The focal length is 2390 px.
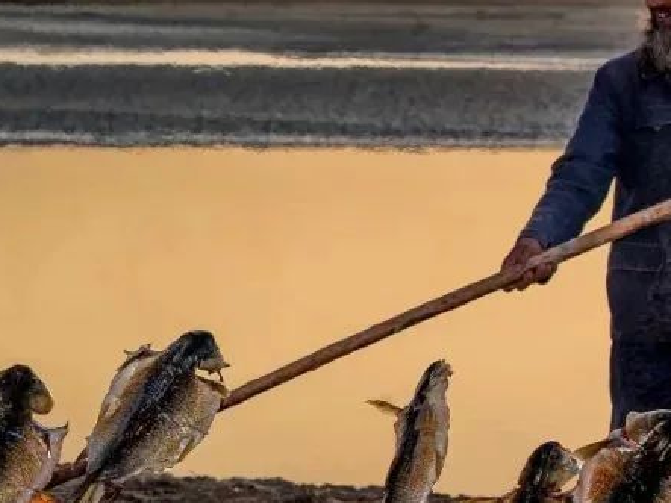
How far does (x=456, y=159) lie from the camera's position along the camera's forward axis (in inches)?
888

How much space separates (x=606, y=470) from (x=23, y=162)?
55.9 feet

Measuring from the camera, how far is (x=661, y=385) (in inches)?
341

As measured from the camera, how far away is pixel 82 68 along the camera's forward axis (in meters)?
32.2

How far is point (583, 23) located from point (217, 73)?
14613 millimetres

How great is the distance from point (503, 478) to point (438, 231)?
18.7 feet

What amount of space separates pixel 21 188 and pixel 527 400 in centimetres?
805

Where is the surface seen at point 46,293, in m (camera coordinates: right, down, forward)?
(-1.76, 0.25, 14.46)

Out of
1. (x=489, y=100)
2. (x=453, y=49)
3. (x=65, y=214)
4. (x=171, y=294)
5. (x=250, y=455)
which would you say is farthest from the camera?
(x=453, y=49)

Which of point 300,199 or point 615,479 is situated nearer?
point 615,479

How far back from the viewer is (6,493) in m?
5.55

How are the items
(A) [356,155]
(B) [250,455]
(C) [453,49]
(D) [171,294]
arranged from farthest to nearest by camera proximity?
1. (C) [453,49]
2. (A) [356,155]
3. (D) [171,294]
4. (B) [250,455]

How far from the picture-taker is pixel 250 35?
134 feet

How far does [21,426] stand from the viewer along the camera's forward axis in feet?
18.5

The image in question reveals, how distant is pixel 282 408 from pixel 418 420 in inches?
274

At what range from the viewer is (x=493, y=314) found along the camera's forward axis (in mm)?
14019

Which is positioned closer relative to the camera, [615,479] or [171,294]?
[615,479]

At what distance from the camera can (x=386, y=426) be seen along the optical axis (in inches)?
470

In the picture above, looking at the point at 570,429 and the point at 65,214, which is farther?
the point at 65,214

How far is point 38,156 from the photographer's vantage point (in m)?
22.7

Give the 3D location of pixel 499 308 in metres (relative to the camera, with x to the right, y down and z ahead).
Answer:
(0.96, 0.34, 14.15)

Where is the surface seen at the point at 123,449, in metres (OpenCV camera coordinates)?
(-0.49, 0.46, 5.48)

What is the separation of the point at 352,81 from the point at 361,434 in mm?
18987
